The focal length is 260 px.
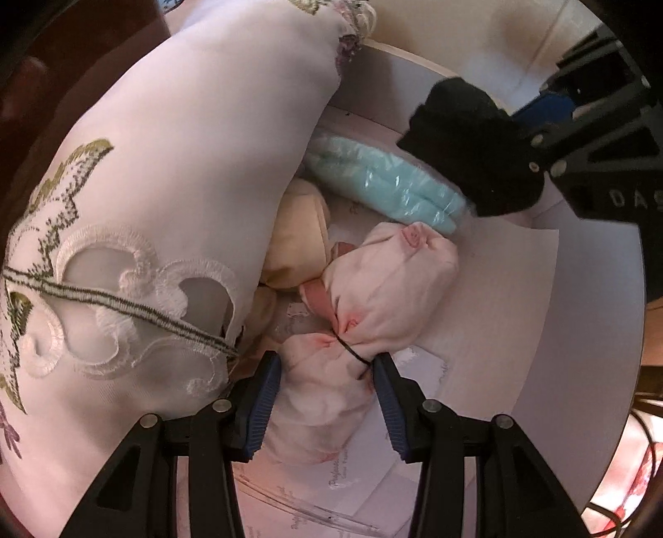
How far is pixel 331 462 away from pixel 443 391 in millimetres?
89

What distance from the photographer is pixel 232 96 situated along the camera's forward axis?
0.070m

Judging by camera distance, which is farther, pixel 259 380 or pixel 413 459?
pixel 259 380

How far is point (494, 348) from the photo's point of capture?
156mm

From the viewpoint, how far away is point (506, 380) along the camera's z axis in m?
0.151

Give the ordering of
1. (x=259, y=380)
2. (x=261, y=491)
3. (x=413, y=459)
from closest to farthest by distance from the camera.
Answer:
(x=413, y=459) → (x=259, y=380) → (x=261, y=491)

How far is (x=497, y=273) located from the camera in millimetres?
166

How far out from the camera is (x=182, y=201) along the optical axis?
0.070 m

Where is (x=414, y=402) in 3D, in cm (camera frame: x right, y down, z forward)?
(3.1, 4.2, 8.1)

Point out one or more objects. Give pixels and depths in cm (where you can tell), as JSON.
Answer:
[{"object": "cream folded cloth", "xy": [296, 248]}, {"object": "white embroidered cloth", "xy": [174, 174], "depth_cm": 6.6}]

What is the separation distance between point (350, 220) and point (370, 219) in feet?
0.044

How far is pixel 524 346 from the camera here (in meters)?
0.156

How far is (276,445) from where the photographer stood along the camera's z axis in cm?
11.4

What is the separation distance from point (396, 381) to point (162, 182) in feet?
0.363

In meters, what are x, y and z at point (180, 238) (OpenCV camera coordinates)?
(-0.048, -0.015, 0.072)

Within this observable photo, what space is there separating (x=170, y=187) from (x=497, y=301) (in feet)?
0.681

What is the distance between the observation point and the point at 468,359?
15.4cm

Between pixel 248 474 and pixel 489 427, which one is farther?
pixel 248 474
